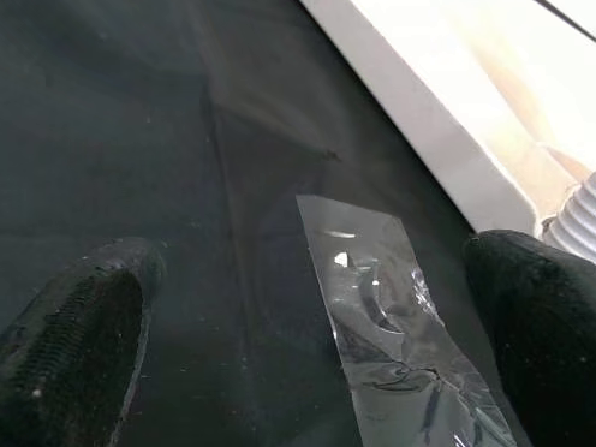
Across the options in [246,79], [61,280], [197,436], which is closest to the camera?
[61,280]

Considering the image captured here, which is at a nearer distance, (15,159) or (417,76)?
(15,159)

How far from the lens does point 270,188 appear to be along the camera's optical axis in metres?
0.244

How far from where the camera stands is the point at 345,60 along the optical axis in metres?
0.358

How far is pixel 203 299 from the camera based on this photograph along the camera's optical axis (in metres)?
0.195

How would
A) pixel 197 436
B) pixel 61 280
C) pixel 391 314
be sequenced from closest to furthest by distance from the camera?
1. pixel 61 280
2. pixel 197 436
3. pixel 391 314

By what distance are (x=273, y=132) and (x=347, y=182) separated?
0.050 m

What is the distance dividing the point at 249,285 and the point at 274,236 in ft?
0.100

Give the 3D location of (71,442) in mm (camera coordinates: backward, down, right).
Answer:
(-65, 29, -30)

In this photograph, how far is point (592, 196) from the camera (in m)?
0.221

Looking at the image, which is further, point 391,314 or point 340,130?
point 340,130

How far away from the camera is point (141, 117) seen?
0.242 meters

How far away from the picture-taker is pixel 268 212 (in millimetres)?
234

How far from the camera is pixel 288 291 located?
0.689 feet

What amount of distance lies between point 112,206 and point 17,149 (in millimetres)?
49

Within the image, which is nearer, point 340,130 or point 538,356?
point 538,356

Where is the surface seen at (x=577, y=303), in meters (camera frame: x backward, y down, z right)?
(-0.071, 0.011, 0.039)

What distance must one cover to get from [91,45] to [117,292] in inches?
9.09

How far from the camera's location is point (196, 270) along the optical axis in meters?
0.200

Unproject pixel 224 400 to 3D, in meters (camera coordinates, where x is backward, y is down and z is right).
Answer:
(-0.175, 0.063, -0.026)

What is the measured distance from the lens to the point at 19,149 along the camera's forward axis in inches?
8.01

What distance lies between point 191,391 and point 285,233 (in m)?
0.084

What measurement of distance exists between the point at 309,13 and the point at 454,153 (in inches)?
7.27
